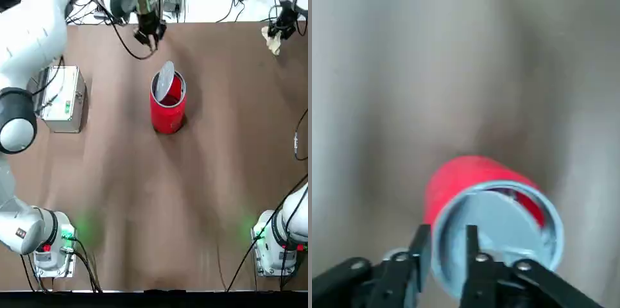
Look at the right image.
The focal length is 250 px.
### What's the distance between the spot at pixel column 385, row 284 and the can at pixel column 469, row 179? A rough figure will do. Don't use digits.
Two hundred fifty-two millimetres

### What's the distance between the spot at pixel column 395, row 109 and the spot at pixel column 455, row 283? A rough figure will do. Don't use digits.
Three hundred twenty-two millimetres

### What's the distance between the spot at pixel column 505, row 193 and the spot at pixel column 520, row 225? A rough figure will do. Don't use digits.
Forty-four millimetres

